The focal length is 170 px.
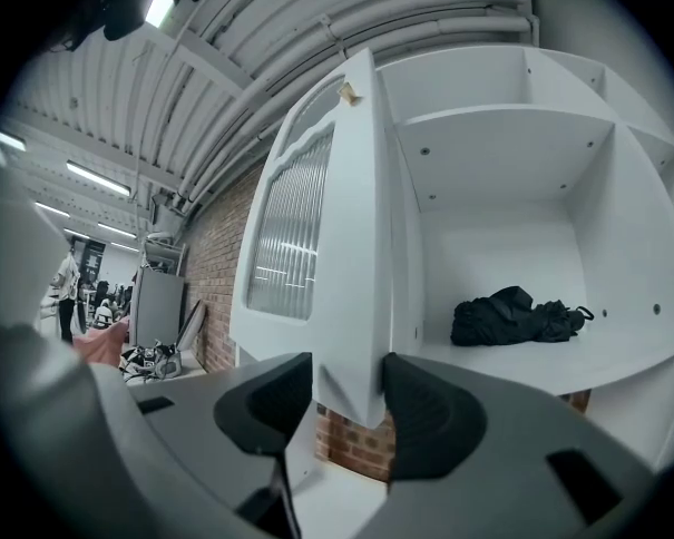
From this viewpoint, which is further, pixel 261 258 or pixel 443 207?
pixel 443 207

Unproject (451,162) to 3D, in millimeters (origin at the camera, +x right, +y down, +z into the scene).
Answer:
(192, -185, 223)

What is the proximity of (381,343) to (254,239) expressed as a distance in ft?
0.767

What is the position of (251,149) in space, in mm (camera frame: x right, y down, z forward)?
(-752, -1036, 1211)

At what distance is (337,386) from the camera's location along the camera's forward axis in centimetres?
10.1

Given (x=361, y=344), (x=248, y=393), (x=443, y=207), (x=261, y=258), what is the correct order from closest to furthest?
(x=248, y=393), (x=361, y=344), (x=261, y=258), (x=443, y=207)

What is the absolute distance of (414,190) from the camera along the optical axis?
31.1 centimetres

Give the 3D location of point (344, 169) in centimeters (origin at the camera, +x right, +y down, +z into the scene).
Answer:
(0.6, -8.2, 12.8)

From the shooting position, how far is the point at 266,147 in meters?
1.217

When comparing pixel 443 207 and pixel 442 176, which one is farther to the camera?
pixel 443 207

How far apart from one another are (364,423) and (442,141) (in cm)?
34.4

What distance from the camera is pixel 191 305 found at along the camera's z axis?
147.2 centimetres

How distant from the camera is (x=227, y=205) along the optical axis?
4.623ft

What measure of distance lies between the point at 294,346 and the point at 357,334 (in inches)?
2.32

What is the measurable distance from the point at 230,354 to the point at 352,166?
1141 millimetres

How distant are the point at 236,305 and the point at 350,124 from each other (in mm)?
283

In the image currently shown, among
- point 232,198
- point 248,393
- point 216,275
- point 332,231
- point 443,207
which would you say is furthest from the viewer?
point 232,198

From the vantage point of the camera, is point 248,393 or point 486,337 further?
point 486,337

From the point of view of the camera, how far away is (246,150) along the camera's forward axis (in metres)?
1.168

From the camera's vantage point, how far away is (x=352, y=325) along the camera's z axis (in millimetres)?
104

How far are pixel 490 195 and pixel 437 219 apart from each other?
13.5 cm

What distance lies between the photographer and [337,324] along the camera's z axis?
10.9cm

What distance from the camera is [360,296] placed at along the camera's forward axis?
4.10 inches
